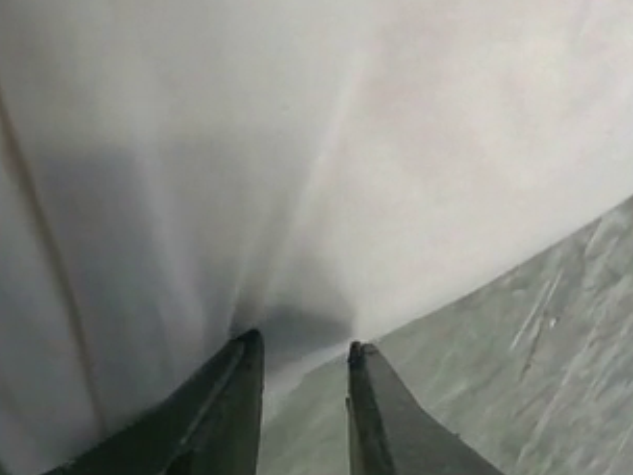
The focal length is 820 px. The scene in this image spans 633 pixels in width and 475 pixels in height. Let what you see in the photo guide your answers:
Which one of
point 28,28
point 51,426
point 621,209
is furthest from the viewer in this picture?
point 621,209

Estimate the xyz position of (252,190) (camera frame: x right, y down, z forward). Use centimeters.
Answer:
(-1.0, -0.8, 13.2)

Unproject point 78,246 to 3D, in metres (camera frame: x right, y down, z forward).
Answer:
(-0.033, 0.001, 0.114)

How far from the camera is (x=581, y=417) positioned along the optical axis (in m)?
0.317

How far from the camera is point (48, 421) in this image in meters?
0.125

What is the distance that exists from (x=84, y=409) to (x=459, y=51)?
0.087m

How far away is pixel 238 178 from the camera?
0.130 meters

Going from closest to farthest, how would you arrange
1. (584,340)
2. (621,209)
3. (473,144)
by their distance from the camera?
(473,144), (621,209), (584,340)

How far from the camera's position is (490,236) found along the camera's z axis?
166 millimetres

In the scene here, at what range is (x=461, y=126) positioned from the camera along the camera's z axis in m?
0.151

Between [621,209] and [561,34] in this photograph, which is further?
[621,209]

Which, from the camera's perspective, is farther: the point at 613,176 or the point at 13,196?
the point at 613,176

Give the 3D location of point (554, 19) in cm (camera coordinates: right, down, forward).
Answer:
(4.5, -4.1, 15.5)

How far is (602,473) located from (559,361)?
122 millimetres

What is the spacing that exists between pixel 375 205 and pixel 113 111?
5.3cm

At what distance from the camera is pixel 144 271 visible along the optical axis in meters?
0.123

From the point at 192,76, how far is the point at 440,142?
0.052 m

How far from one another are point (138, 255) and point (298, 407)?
0.248 feet

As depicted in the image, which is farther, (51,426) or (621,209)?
(621,209)

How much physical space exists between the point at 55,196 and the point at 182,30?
2.9cm

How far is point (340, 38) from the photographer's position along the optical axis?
5.16 inches

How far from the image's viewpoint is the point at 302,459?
0.193 m

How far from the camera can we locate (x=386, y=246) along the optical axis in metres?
0.152
